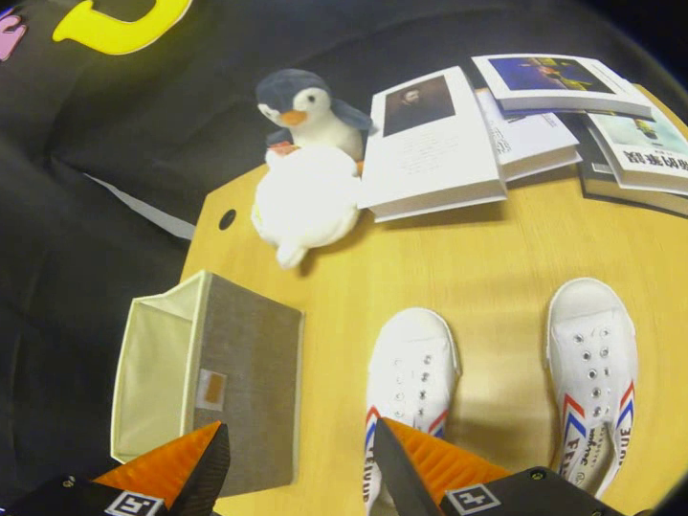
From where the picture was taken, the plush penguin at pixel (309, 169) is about 39 cm away.
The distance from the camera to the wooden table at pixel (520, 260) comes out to 30 cm.
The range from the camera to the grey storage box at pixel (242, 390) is 27 cm.
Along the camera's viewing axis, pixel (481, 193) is 29 cm out.
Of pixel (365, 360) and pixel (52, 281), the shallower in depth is pixel (365, 360).
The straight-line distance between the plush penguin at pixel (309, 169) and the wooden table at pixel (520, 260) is 27 cm.
